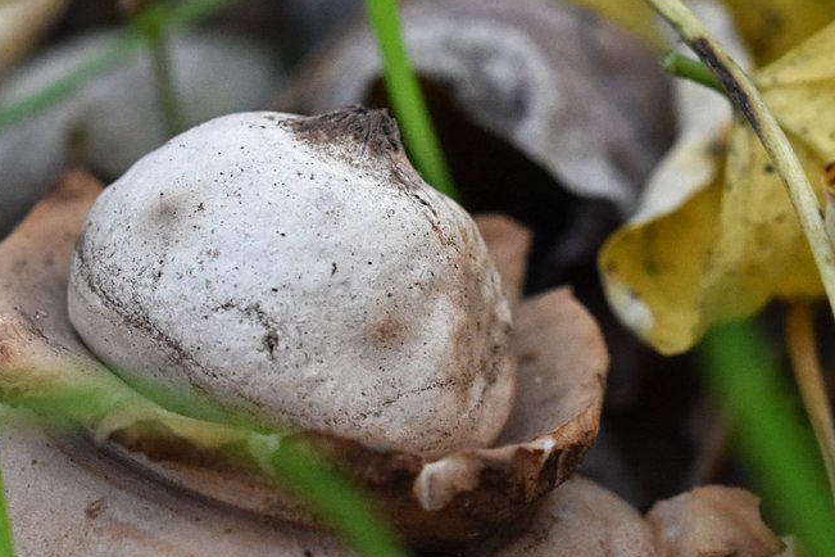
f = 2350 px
Find the true width of the pale gray spore sac at pixel 299,286. Report lengths in cm. Return JSON. Answer: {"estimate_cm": 2.3}
Give me the range from the camera to the dark pointed tip on spore sac at pixel 350,131. Report lengths in cm. Return JSON. Answer: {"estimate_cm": 12.3}
